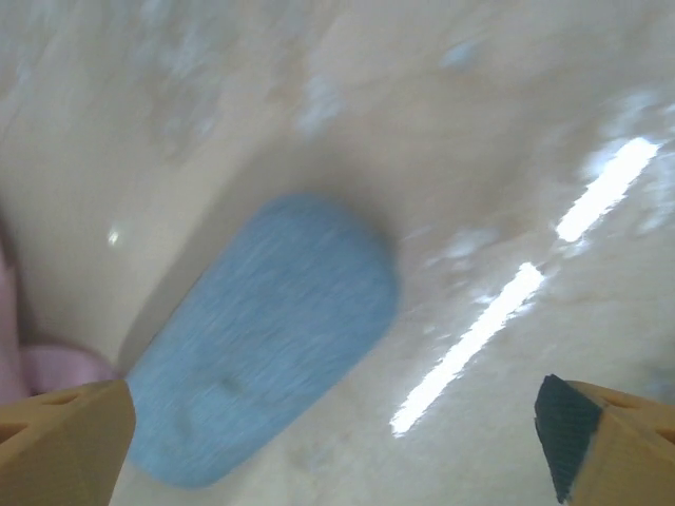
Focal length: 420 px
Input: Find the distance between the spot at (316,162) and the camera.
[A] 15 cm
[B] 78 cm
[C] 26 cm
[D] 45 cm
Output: A
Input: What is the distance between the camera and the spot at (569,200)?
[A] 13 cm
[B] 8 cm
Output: A
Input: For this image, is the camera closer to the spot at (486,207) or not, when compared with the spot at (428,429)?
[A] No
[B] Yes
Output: B
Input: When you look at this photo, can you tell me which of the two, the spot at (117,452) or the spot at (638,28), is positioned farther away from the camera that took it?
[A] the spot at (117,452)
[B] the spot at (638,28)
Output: B
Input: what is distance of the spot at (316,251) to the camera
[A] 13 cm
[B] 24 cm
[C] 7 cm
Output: A
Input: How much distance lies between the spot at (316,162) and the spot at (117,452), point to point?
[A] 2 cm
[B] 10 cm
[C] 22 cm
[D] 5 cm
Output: B
